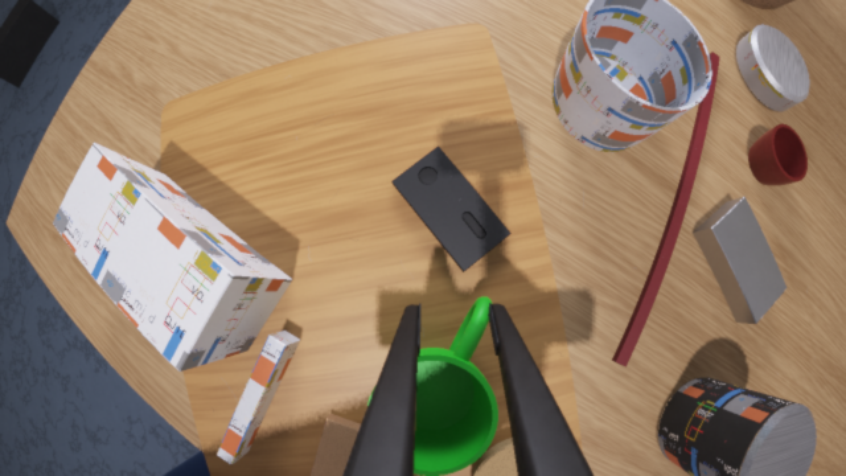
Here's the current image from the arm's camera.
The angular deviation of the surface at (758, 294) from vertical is 90 deg.
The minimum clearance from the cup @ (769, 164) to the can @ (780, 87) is 0.038 m.
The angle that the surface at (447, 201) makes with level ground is 0 deg.
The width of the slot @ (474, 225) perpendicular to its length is 0.007 m.
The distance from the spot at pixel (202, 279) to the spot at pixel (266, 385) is 0.091 m.
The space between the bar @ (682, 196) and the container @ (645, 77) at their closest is 0.042 m.
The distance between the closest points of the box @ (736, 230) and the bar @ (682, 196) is 0.016 m.
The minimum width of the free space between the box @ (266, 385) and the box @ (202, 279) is 0.015 m.
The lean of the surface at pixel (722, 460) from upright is 0 deg.
